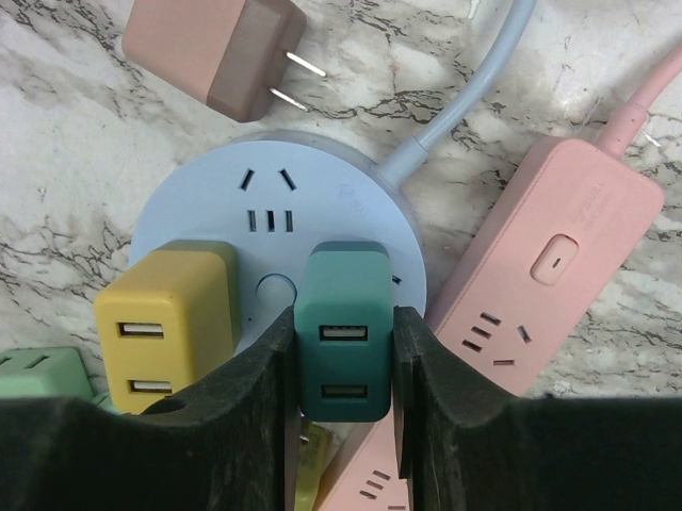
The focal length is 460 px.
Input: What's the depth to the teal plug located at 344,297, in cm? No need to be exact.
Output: About 12 centimeters.
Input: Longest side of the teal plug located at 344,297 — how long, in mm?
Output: About 55 millimeters.
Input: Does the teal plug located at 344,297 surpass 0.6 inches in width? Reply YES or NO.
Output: YES.
